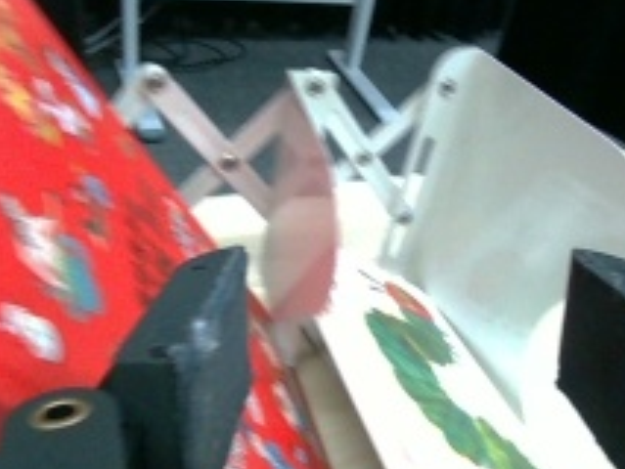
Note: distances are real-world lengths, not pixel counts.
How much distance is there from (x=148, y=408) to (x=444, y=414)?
235 millimetres

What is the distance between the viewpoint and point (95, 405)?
6.5 centimetres

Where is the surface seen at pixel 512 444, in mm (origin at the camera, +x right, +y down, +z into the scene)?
(101, 106, 314)

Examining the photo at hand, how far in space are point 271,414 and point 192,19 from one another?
7.353 ft

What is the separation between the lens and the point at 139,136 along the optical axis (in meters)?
1.66

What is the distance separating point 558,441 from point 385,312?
0.427 ft

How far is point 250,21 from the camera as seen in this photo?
94.22 inches

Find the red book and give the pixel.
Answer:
(7, 238)

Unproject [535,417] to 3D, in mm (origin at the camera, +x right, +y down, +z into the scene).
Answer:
(131, 108, 363)

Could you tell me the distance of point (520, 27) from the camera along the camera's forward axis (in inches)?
61.69

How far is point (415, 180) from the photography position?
0.38 m

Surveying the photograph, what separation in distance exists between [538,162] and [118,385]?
28.2 centimetres

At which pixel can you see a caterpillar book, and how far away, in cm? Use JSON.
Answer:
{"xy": [441, 414], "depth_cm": 28.0}

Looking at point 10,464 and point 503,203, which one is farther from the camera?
point 503,203

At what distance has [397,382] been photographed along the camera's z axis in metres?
0.28

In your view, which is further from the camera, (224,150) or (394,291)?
(394,291)

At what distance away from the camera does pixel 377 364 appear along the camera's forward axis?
27.7 centimetres

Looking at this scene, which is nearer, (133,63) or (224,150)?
(224,150)

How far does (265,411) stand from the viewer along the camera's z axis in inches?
9.85
